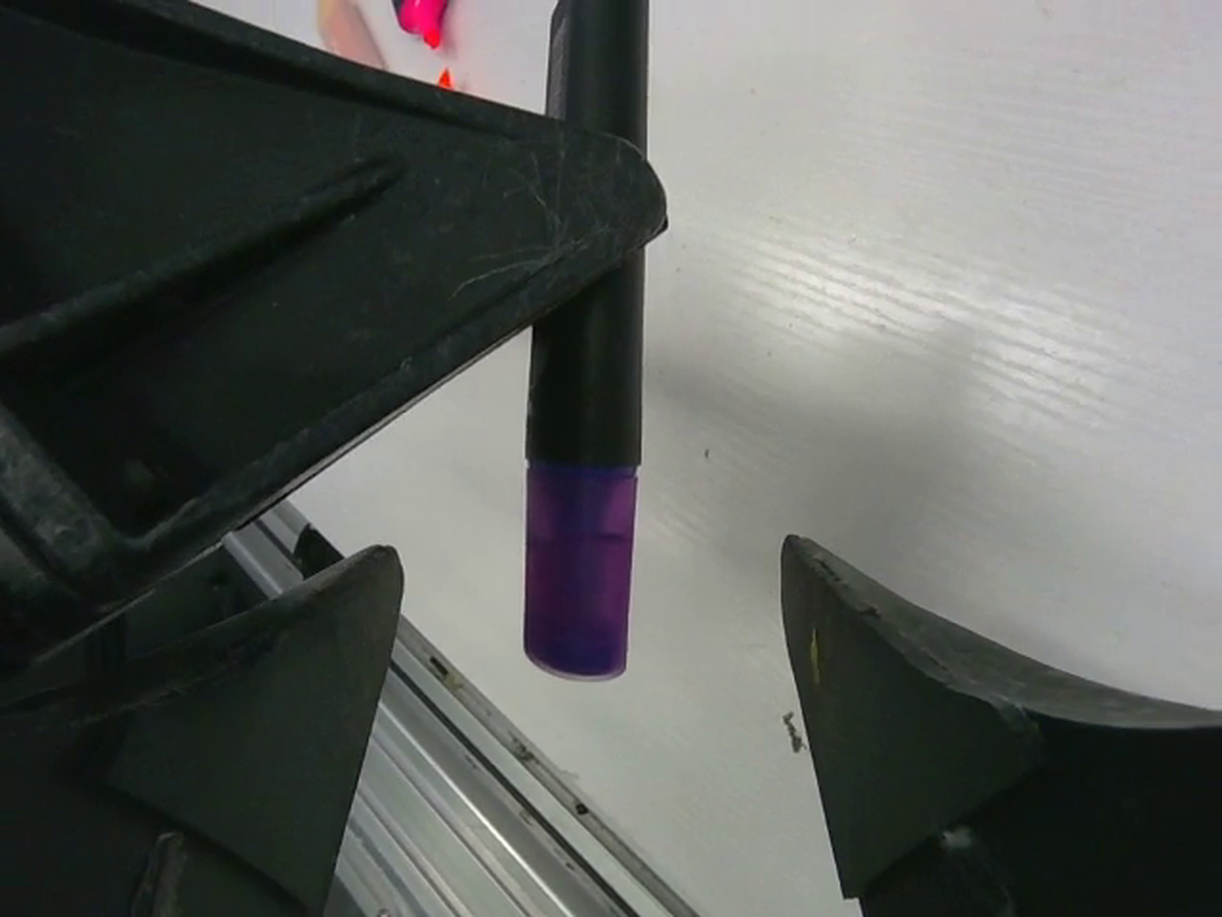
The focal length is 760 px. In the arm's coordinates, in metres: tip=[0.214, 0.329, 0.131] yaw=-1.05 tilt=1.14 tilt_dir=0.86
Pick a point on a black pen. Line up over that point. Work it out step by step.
Black pen: pixel (583, 411)
Where the gripper would land: (798, 566)
Error right in the image ≈ 0.028 m (measured parallel to the ground, though from here the point appears left of the landing spot)
Error up in the image ≈ 0.020 m
Image right, in the arm's axes = (cos(yaw), sin(yaw)) = (cos(-1.05), sin(-1.05)) = (0.498, -0.867)
Image up, in the arm's axes = (-sin(yaw), cos(yaw)) = (0.867, 0.498)
Move = error right × image right + error up × image up = 0.028 × (0.498, -0.867) + 0.020 × (0.867, 0.498) = (0.031, -0.014) m
New position = tip + move = (0.214, 0.329) + (0.031, -0.014) = (0.245, 0.315) m
Length of the move = √(0.031² + (-0.014)²) = 0.034 m
Lined up to begin with (within 0.02 m)? 0.034 ≥ 0.02, so no
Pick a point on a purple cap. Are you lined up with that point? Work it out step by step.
Purple cap: pixel (579, 507)
Where the gripper would land: (798, 566)
Error right in the image ≈ 0.025 m (measured parallel to the ground, though from here the point appears left of the landing spot)
Error up in the image ≈ 0.007 m
Image right, in the arm's axes = (cos(yaw), sin(yaw)) = (cos(-1.05), sin(-1.05)) = (0.498, -0.867)
Image up, in the arm's axes = (-sin(yaw), cos(yaw)) = (0.867, 0.498)
Move = error right × image right + error up × image up = 0.025 × (0.498, -0.867) + 0.007 × (0.867, 0.498) = (0.019, -0.018) m
New position = tip + move = (0.214, 0.329) + (0.019, -0.018) = (0.233, 0.311) m
Length of the move = √(0.019² + (-0.018)²) = 0.026 m
Lined up (within 0.02 m)? 0.026 ≥ 0.02, so no
